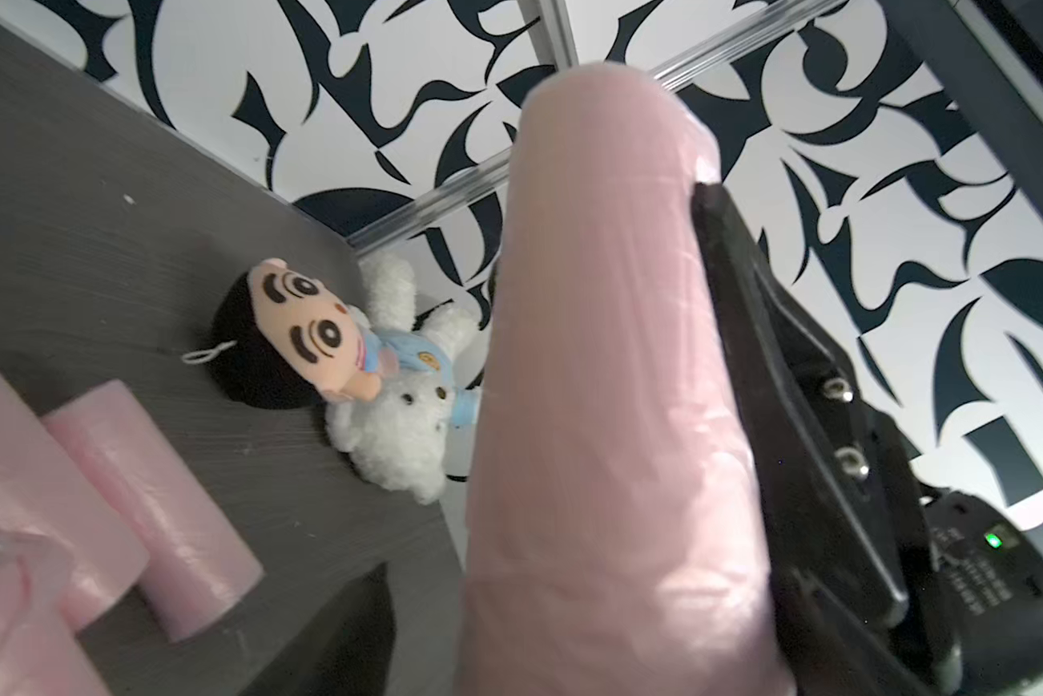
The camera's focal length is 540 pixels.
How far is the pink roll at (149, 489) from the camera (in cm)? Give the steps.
Real span ≈ 13.8 cm
Edge pixels: (90, 390), (223, 614)
Apparent span = √((223 - 90)² + (614 - 390)²) = 261 px
Distance = focal length · real span / apparent span = 540 · 13.8 / 261 = 28.6 cm
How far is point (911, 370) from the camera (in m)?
0.727
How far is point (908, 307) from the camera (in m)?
0.742
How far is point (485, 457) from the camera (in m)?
0.091
